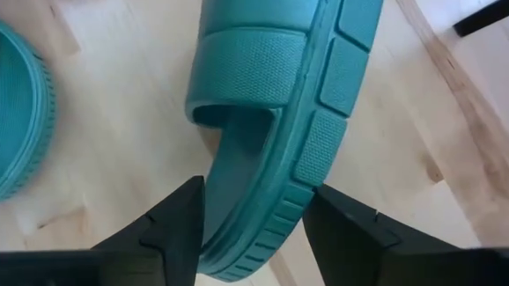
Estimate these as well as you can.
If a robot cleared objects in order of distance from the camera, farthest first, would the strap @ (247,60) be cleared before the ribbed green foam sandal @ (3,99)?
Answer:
no
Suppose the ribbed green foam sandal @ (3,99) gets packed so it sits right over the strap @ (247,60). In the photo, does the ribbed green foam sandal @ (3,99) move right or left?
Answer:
right
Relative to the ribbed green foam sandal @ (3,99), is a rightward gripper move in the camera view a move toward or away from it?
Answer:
away from
